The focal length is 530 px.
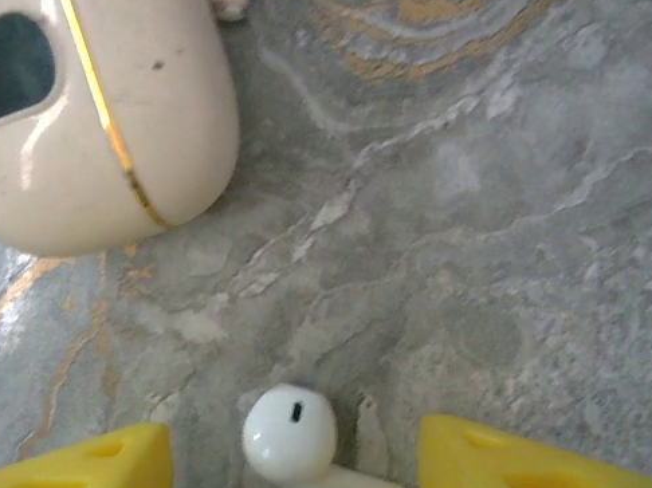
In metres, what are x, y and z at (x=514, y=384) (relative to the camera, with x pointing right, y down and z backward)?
(0.033, 0.025, -0.095)

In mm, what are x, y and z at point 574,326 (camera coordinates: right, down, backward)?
(43, 14, -94)

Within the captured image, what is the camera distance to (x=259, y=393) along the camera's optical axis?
96mm

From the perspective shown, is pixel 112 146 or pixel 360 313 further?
pixel 360 313

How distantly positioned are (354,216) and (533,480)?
0.156 feet

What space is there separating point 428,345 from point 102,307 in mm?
60

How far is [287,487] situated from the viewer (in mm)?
98

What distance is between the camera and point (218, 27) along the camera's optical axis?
0.088 m

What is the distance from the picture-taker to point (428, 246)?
0.092m

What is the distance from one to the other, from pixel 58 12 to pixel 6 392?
0.072 m

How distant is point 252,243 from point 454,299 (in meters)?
0.037

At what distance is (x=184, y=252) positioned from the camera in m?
0.093

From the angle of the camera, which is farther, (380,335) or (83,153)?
(380,335)

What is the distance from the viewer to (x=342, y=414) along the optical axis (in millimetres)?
96

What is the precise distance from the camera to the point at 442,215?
91 mm

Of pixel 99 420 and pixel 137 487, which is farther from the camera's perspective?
pixel 99 420

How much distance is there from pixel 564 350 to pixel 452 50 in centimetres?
5.5

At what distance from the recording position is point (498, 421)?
96 millimetres

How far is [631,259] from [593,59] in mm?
34

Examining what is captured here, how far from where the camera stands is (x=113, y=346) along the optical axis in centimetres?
9.5

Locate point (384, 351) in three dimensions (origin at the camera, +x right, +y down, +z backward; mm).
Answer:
(10, 19, -94)
